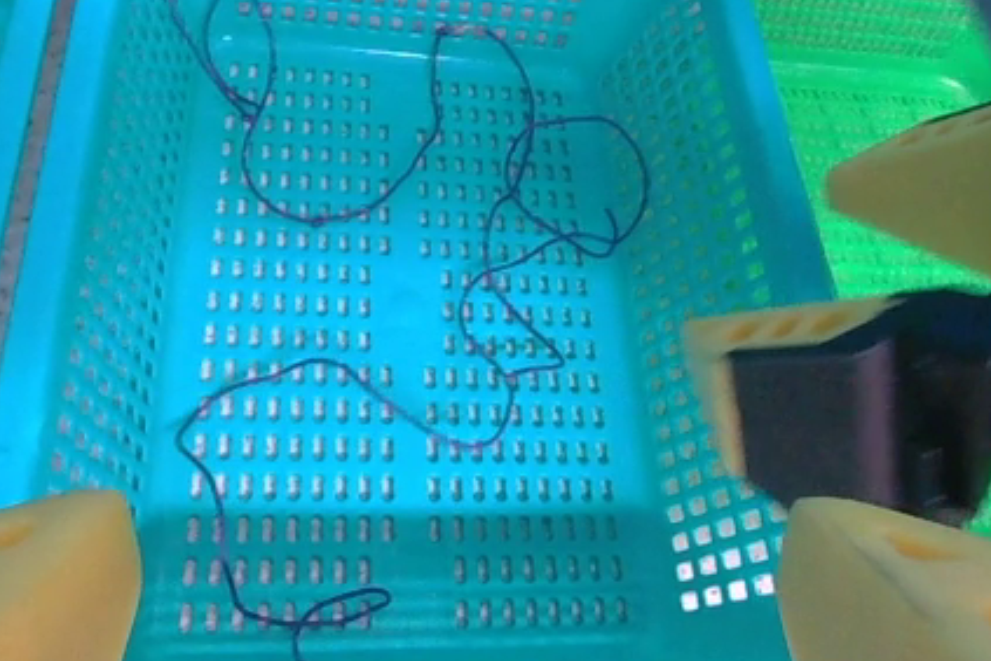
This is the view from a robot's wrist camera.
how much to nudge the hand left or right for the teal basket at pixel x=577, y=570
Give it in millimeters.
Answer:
47 right
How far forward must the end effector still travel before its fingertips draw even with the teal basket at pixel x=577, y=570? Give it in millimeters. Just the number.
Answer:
183
